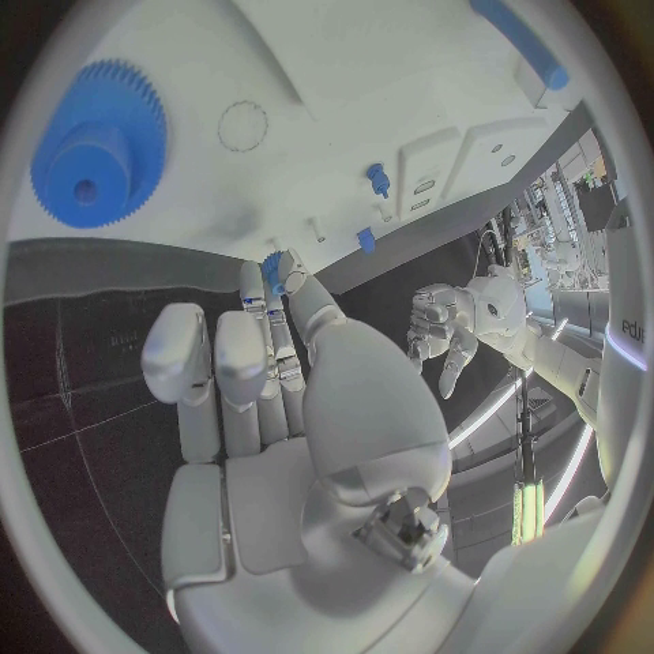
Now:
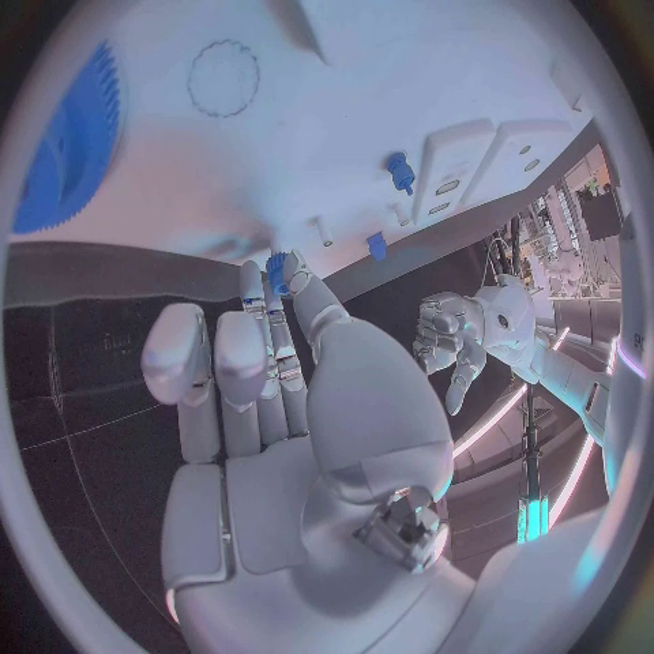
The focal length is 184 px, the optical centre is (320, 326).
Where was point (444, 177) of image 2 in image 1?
[420, 179]
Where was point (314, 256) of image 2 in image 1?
[309, 251]
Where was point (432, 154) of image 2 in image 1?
[405, 162]
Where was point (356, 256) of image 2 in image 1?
[348, 250]
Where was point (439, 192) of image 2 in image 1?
[417, 192]
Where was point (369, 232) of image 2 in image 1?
[358, 228]
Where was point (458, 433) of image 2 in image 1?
[453, 422]
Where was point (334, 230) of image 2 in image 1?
[326, 228]
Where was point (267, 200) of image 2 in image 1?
[269, 206]
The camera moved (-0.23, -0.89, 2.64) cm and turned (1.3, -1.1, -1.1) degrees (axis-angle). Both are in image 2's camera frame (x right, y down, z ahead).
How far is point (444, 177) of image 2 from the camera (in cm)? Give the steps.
In image 1: (420, 179)
Lens distortion: too large to triangulate
Estimated depth: about 10.6 cm
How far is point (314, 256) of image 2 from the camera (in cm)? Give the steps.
In image 1: (309, 251)
Lens distortion: too large to triangulate
Estimated depth: about 20.1 cm
